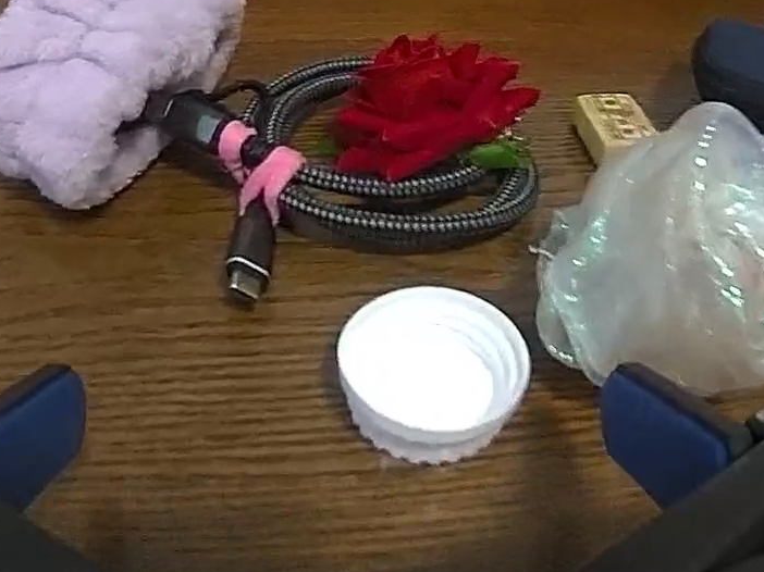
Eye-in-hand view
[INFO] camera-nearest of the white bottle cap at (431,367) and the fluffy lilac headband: the white bottle cap
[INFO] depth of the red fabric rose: 23 centimeters
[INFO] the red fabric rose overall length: 6 centimeters
